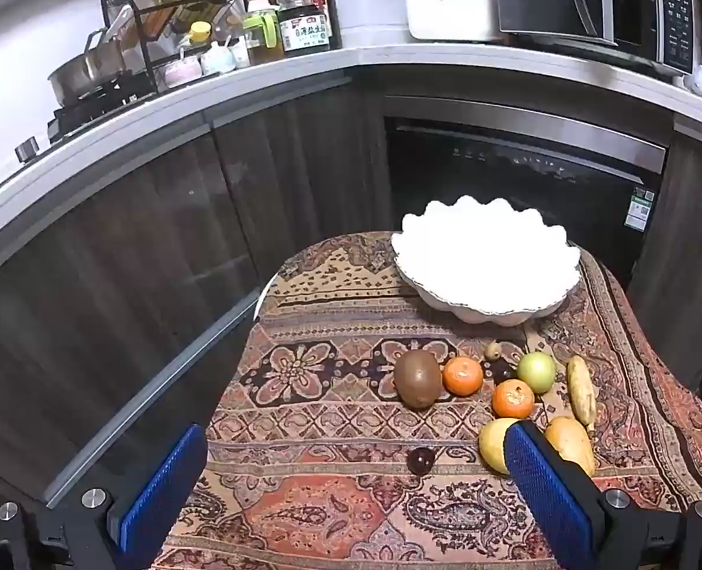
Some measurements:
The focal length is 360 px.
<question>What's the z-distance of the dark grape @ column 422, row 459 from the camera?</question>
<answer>32.5 cm</answer>
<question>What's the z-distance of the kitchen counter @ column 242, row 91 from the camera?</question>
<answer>48.8 cm</answer>
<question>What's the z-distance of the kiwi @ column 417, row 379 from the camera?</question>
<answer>36.1 cm</answer>
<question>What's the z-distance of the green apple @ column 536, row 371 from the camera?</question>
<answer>35.5 cm</answer>
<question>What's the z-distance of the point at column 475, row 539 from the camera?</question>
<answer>25.3 cm</answer>
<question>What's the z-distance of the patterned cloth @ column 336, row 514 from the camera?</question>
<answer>29.5 cm</answer>
